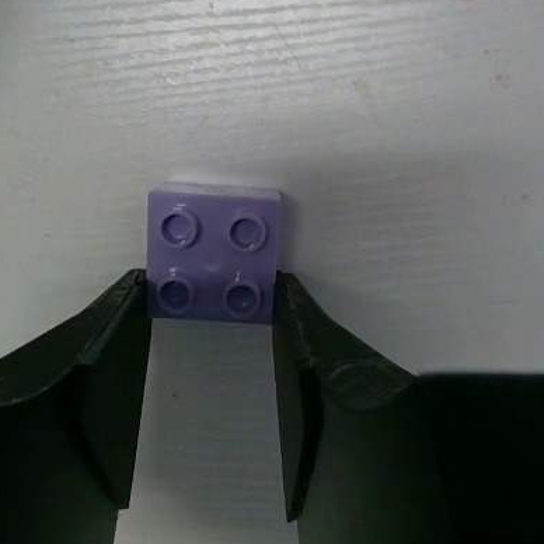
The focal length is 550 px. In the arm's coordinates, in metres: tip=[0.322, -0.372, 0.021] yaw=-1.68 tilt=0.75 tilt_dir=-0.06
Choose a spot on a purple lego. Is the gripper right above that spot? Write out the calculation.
Purple lego: at (212, 241)
Spot straight below the gripper: (212, 284)
Gap right in the image ≈ 0.000 m
Gap up in the image ≈ 0.014 m
Image right, in the arm's axes = (cos(yaw), sin(yaw)) = (cos(-1.68), sin(-1.68)) = (-0.109, -0.994)
Image up, in the arm's axes = (-sin(yaw), cos(yaw)) = (0.994, -0.109)
Move = gap right × image right + gap up × image up = 0.000 × (-0.109, -0.994) + 0.014 × (0.994, -0.109) = (0.014, -0.002) m
Target = tip + move = (0.322, -0.372) + (0.014, -0.002) = (0.336, -0.374) m
Distance to move = √(0.014² + (-0.002)²) = 0.014 m
Lined up (within 0.02 m)? 0.014 < 0.02, so yes
